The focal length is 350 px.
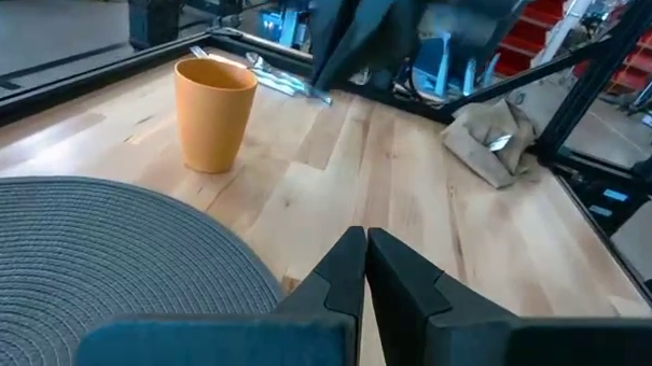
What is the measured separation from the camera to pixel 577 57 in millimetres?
641

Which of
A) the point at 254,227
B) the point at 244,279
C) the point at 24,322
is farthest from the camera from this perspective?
the point at 254,227

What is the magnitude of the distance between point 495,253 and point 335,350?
418mm

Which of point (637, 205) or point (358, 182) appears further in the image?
point (637, 205)

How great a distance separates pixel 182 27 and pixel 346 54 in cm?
368.7

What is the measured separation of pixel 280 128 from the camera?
51.5cm

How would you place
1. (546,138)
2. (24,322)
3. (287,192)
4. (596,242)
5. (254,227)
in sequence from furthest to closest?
(546,138) > (596,242) > (287,192) > (254,227) > (24,322)

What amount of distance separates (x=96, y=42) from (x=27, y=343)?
352.7 cm

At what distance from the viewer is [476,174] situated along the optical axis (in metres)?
0.57

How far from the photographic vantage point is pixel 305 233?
0.34m

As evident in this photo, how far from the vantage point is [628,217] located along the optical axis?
771 millimetres

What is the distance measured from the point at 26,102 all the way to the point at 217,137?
0.22 metres

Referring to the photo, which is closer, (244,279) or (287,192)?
(244,279)

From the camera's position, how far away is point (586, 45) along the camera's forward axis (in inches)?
24.64

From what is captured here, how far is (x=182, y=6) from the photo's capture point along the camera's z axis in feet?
10.66

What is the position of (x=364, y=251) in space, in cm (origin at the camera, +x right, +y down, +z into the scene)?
(1.0, 1.7, 8.6)

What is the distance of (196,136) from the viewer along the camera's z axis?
0.36m

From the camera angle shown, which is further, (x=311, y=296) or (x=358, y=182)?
(x=358, y=182)

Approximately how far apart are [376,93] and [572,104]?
38.0 cm

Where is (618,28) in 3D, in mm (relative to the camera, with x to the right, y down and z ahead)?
(502, -266, 584)

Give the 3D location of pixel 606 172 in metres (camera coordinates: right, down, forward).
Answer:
(0.600, -0.022, 0.728)

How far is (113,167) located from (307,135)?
258 millimetres

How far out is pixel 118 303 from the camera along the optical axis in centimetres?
24.2
